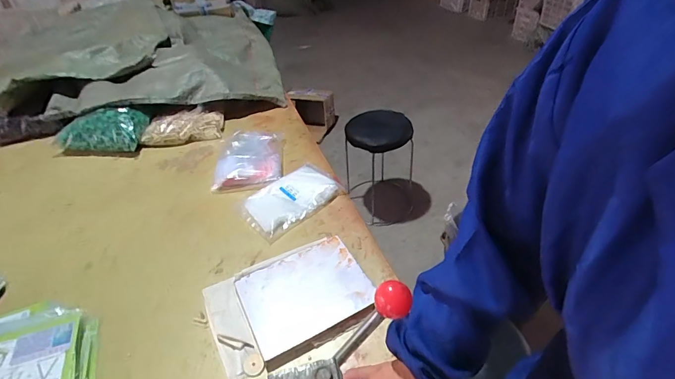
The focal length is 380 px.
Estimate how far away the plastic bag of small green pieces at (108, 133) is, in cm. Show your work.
Opposite edges: (58, 132), (145, 130)
Actual size ≈ 26.3 cm
Apparent size = √((145 - 58)² + (132 - 130)²) = 87 px
Distance from the camera = focal length · actual size / apparent size = 380 · 26.3 / 87 = 114.9 cm
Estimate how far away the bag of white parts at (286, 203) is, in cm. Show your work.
Opposite edges: (252, 227), (328, 174)
Actual size ≈ 23.0 cm
Apparent size = √((328 - 252)² + (227 - 174)²) = 93 px
Distance from the camera = focal length · actual size / apparent size = 380 · 23.0 / 93 = 94.0 cm
